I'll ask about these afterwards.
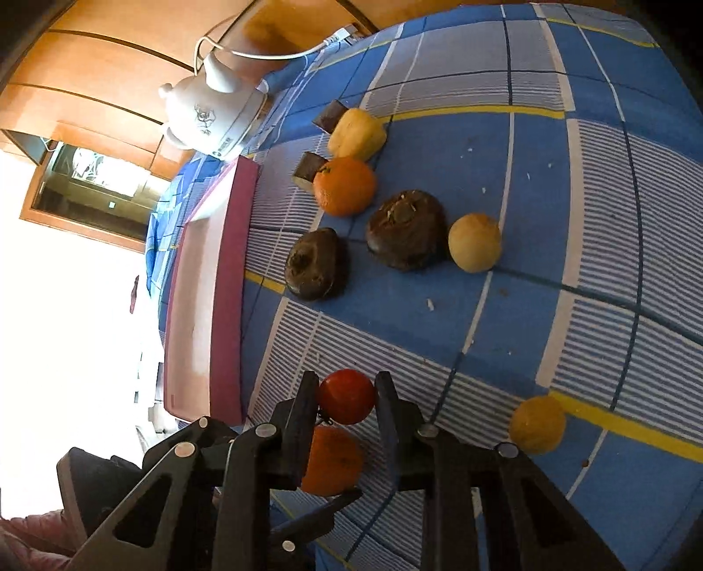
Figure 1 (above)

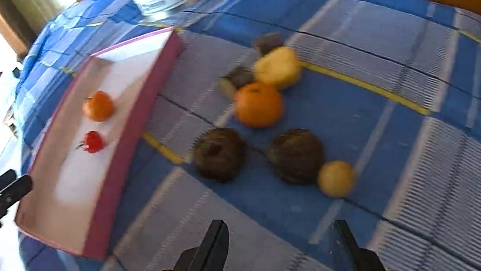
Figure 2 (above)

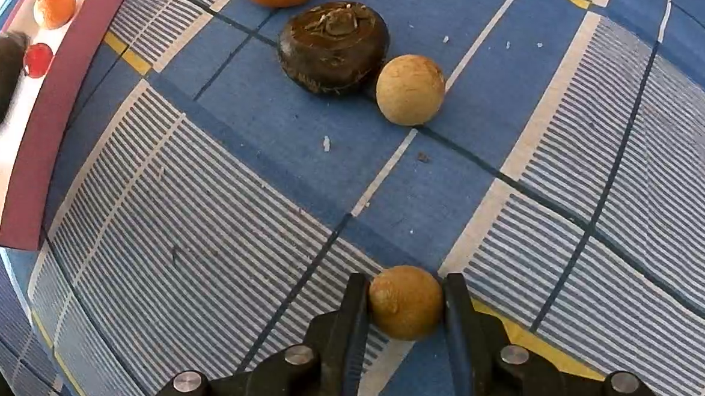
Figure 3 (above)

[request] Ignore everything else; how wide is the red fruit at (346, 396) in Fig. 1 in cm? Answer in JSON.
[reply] {"estimate_cm": 2.4}
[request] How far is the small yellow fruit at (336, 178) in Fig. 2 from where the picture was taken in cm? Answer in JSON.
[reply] {"estimate_cm": 18.4}
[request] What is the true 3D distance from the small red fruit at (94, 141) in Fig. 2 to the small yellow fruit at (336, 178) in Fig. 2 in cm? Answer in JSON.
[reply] {"estimate_cm": 26.0}
